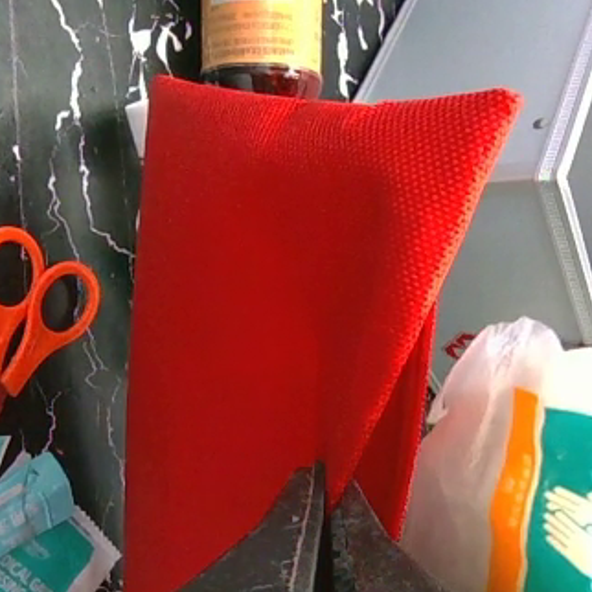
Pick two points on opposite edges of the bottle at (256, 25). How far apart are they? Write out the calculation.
True size ≈ 4.2 cm
Edges: (203, 25), (320, 25)
Size in the image = 320 - 203 = 117 px
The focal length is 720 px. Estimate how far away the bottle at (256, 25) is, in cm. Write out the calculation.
Depth = focal length × true size / size in the image = 720 × 4.2 / 117 = 25.8 cm
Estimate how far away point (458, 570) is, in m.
0.121
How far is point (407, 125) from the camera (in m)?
0.122
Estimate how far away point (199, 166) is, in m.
0.162
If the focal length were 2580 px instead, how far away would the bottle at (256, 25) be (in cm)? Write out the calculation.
Depth = focal length × true size / size in the image = 2580 × 4.2 / 117 = 92.6 cm
